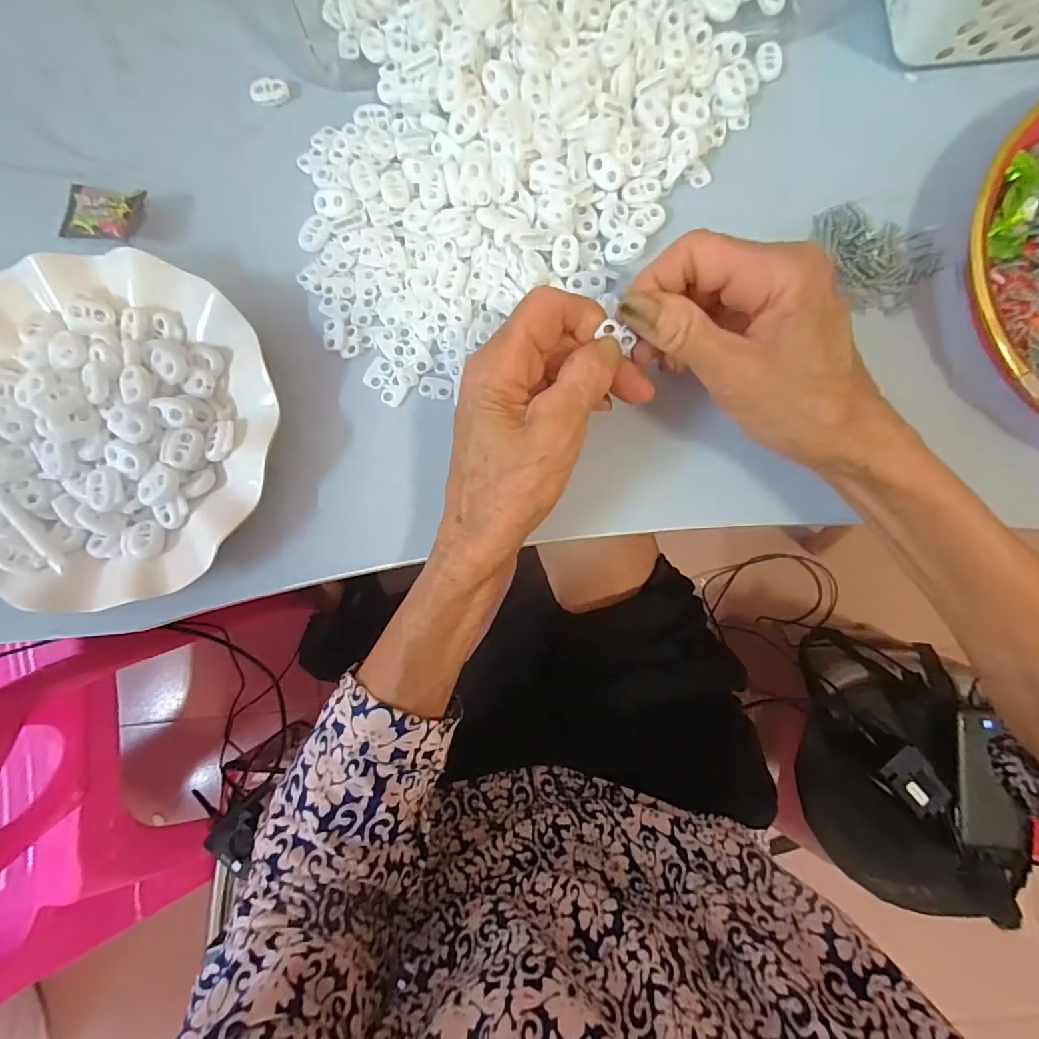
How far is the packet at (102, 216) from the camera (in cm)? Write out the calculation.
Edges: (65, 209), (143, 217)
Actual size ≈ 4.5 cm
Apparent size = √((143 − 65)² + (217 − 209)²) = 78 px
Focal length ≈ 530 px
Distance = focal length × actual size ÷ apparent size = 530 × 4.5 ÷ 78 = 30.6 cm
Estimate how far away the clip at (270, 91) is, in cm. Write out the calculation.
Edges: (249, 91), (291, 91)
Actual size ≈ 2.5 cm
Apparent size = 291 − 249 = 42 px
Distance = focal length × actual size ÷ apparent size = 530 × 2.5 ÷ 42 = 31.5 cm
